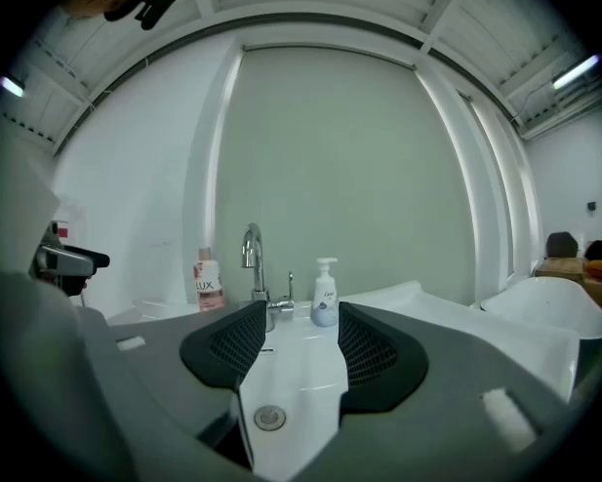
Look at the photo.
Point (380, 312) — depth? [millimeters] Approximately 72 mm.
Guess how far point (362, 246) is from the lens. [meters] Around 0.565 m.
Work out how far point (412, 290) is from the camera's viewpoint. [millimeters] Close to 415 mm.
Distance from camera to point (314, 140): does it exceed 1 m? No
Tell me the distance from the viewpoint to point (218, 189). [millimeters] Point (218, 189) sits about 543 mm away.
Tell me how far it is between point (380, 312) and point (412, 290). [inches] 19.4 in or so.
